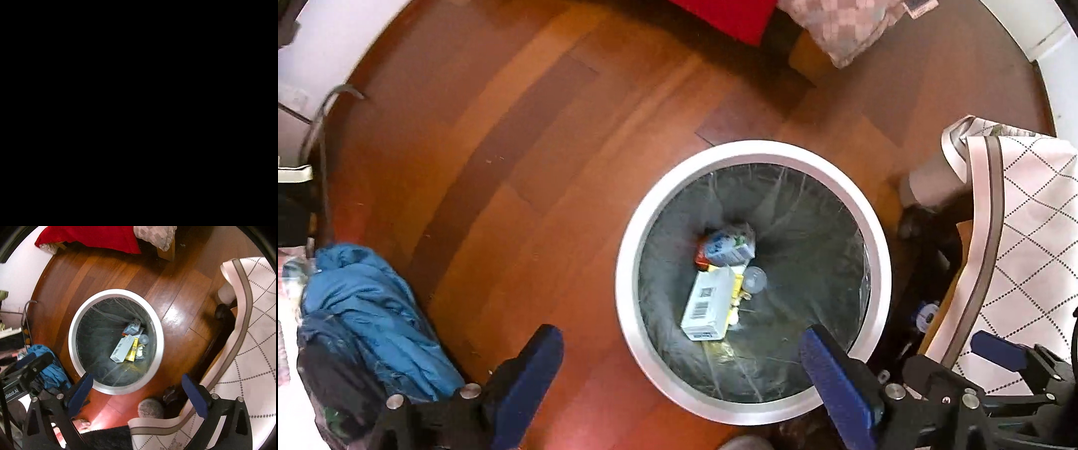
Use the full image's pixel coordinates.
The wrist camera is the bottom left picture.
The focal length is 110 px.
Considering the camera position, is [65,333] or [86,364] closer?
[86,364]

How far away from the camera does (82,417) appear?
0.62 m

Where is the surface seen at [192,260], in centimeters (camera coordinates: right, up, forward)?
(29.6, 44.0, 38.4)

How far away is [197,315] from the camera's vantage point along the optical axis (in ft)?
1.32

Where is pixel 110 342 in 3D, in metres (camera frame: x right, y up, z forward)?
(-0.105, 0.004, 0.405)

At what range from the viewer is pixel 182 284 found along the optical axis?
16.22 inches

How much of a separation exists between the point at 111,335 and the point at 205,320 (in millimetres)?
404

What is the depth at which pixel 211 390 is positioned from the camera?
0.487 feet

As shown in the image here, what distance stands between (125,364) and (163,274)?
1.481 feet

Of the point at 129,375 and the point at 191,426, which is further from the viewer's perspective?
the point at 129,375

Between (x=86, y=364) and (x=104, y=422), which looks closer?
(x=86, y=364)

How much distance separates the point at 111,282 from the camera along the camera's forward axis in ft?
1.66

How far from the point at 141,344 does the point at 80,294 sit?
52.1 centimetres

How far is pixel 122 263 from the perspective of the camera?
0.48 m

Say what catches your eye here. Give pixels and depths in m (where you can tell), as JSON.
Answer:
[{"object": "blue-and-white carton", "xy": [132, 327], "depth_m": 0.381}, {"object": "grey slipper", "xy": [150, 408], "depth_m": 0.411}, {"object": "white-rimmed round bin", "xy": [72, 336], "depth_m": 0.250}, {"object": "red blanket", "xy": [90, 238]}, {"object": "white barcode box", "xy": [122, 349], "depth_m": 0.371}, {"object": "clear plastic cup", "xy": [144, 339]}]

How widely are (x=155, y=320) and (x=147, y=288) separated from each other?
0.34m

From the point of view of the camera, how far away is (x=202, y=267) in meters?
0.37

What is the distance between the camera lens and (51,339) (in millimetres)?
666
